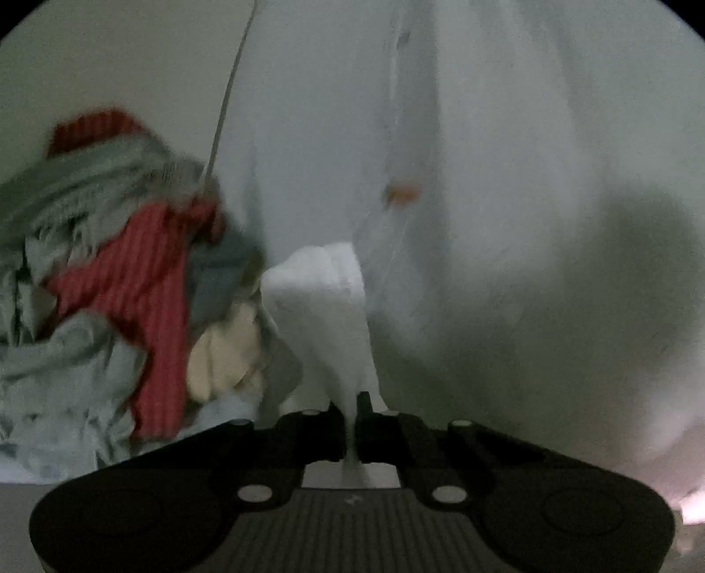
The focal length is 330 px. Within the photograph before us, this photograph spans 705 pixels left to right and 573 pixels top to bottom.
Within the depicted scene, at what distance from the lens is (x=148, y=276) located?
27.8 centimetres

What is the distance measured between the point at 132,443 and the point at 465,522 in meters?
0.322

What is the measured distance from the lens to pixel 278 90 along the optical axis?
43.4 cm

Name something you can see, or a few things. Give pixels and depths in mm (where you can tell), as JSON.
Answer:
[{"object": "pale hanging sheet", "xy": [507, 176], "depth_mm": 344}, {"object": "white garment", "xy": [324, 309]}]

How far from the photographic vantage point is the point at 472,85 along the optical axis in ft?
1.076

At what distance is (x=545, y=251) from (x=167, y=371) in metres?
0.446

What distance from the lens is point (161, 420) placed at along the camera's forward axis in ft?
0.903

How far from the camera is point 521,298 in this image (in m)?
0.372

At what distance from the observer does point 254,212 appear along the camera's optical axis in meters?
0.507

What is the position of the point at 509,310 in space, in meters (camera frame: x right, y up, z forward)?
(0.190, 0.012, 0.384)

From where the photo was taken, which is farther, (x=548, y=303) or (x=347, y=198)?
(x=347, y=198)

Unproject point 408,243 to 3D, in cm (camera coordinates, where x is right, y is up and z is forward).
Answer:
(6.8, 10.5, 43.5)

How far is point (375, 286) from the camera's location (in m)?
0.483

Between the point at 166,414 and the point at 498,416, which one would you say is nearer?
the point at 166,414

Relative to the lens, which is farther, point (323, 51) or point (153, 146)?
point (323, 51)

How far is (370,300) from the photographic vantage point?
494 millimetres

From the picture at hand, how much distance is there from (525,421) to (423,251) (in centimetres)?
28.1

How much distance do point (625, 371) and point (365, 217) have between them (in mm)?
423
